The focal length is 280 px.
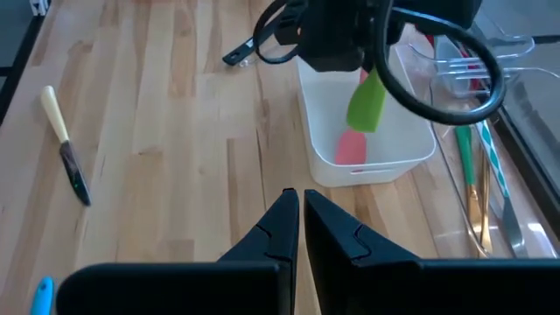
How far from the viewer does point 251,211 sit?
35.6 cm

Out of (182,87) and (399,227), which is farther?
(182,87)

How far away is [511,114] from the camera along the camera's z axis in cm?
41.8

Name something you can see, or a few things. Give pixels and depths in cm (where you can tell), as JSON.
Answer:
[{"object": "white dish", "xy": [402, 151], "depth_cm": 37.9}, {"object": "pink spatula", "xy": [352, 146], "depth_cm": 38.5}, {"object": "clear bins", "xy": [490, 166]}]

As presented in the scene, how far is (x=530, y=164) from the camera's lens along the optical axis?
15.05 inches

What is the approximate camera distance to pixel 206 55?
48.1 cm

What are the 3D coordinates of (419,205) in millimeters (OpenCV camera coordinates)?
(182, 65, 368)

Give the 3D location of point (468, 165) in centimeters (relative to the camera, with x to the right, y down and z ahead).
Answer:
(26.2, 1.5, 39.1)

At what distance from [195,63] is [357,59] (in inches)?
12.91

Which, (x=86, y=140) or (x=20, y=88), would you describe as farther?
(x=20, y=88)

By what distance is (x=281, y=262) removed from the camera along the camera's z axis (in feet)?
0.188

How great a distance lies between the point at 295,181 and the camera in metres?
0.378

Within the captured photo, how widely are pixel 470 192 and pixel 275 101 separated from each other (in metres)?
0.298

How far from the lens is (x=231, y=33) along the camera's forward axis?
1.670 ft

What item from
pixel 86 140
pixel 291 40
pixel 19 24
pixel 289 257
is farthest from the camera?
pixel 19 24

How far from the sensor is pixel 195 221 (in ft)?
1.140

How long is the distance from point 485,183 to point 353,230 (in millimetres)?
401

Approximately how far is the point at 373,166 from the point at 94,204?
0.339 m
